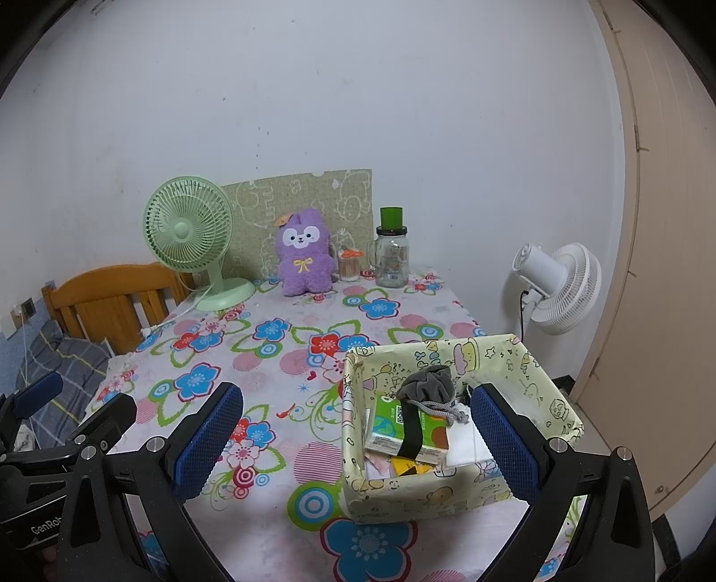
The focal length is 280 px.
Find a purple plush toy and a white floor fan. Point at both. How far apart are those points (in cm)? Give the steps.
Purple plush toy: at (305, 253), depth ≈ 63.6 cm
White floor fan: at (560, 287), depth ≈ 62.5 cm
Gap in the image plane ≈ 69.9 cm
Depth gap = 63.6 - 62.5 = 1.1 cm
Total distance = √(gap in the image plane² + depth gap²) = √(69.9² + 1.1²) = 69.9 cm
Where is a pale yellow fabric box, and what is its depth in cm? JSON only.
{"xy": [389, 490], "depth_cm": 14.4}
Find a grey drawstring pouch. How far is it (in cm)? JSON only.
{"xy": [428, 387], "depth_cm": 25.2}
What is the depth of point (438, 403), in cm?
25.0
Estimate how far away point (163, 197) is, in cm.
44.4
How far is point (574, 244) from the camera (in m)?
0.623
